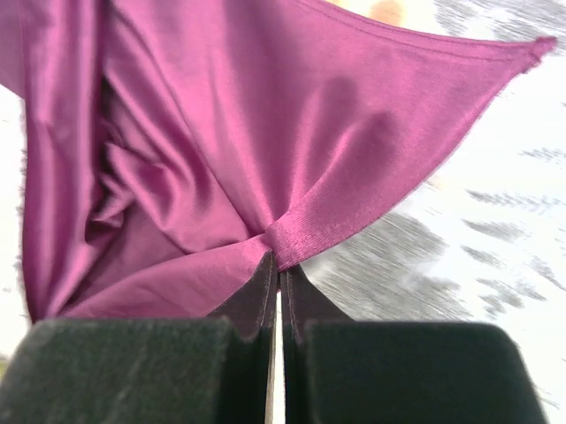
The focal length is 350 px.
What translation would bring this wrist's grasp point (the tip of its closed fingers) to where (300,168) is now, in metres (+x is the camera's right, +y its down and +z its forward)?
(0.012, -0.050, 0.075)

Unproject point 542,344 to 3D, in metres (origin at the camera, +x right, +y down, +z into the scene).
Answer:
(0.167, 0.083, 0.221)

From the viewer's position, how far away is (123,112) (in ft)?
0.948

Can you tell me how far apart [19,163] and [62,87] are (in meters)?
0.104

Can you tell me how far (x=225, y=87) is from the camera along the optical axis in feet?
0.786

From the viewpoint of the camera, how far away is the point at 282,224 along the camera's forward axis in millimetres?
182

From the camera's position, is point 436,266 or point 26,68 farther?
point 26,68

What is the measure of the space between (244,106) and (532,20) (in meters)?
0.185

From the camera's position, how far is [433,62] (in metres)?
0.222

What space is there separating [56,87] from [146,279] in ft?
0.625

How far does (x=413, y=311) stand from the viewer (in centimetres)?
24.3

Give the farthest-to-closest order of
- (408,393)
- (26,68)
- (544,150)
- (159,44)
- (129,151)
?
1. (26,68)
2. (129,151)
3. (159,44)
4. (544,150)
5. (408,393)

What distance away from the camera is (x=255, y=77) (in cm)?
24.0

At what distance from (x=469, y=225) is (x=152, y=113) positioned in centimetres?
24.4

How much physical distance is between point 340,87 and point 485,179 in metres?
0.112

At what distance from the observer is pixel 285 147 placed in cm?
23.2

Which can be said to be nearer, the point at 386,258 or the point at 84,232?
the point at 386,258

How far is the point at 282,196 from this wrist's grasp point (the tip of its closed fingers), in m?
0.083

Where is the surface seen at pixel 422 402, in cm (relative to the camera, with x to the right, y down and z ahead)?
(1.2, 1.6, 2.9)

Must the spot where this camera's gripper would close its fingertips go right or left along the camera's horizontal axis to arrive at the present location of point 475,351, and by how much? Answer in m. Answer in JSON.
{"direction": "right", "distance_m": 0.019}

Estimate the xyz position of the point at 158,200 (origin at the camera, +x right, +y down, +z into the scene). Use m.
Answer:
(-0.096, -0.012, 0.267)

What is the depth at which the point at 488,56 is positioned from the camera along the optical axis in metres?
0.214

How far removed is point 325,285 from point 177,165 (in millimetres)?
144

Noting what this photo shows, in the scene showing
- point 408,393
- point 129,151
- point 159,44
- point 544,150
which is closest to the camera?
point 408,393

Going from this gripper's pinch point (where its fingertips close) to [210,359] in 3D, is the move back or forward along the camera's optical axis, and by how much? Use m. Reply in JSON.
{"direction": "back", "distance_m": 0.117}

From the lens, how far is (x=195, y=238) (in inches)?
10.11

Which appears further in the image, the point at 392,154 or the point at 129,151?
the point at 129,151
